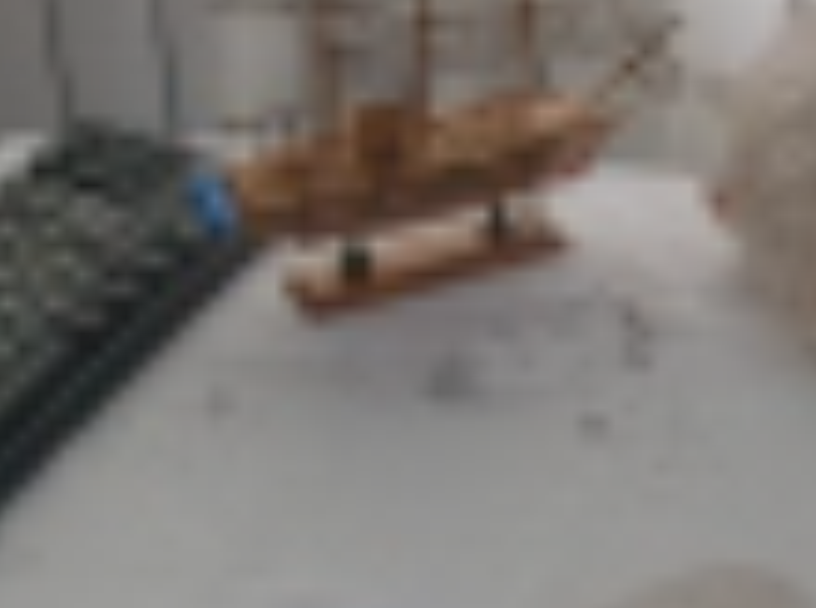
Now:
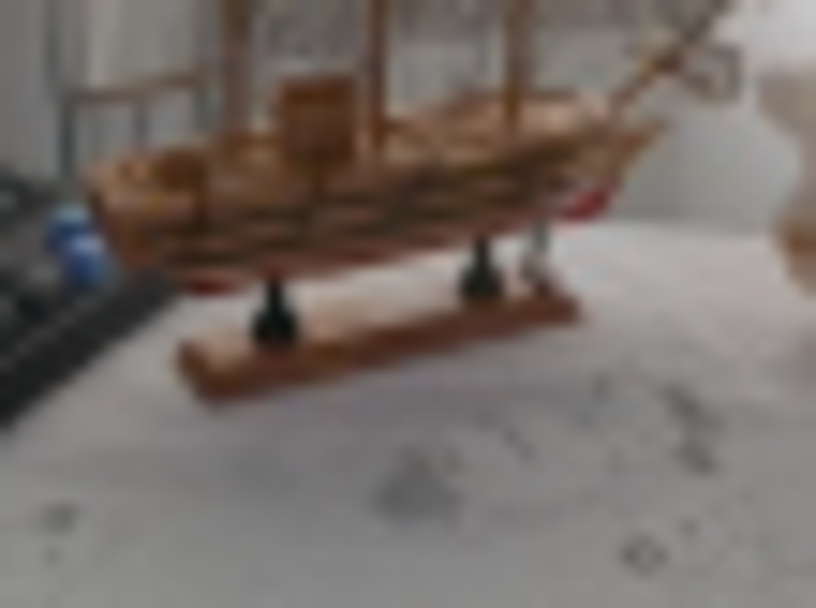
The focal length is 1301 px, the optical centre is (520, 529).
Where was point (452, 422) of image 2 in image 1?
[476, 333]
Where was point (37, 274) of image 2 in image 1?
[185, 228]
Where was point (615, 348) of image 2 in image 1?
[591, 274]
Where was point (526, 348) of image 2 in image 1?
[529, 274]
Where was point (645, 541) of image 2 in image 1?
[597, 415]
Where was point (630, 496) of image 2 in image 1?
[590, 384]
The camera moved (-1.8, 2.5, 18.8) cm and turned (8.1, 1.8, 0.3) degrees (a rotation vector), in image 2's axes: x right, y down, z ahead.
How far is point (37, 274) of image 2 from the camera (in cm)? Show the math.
Match in image 1: (185, 228)
Lens distortion: too large to triangulate
Depth ≈ 38.3 cm
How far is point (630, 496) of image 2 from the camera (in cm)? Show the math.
Match in image 1: (590, 384)
Lens distortion: small
Corrected for the turn = (590, 384) rotated by (-8.1, -1.8, -0.3) degrees = (548, 568)
Parallax in x = 548 − 630 = -82 px
Pixels from centre = 548 − 520 = 28 px
Depth = (focal length × move right − pixels from centre × move ahead) ÷ parallax = (1301 × (-1.8) − 28 × 18.8) ÷ (-82) = (-2341.8 − 526.4) ÷ (-82) = -2868.2 ÷ (-82) = 35.0 cm
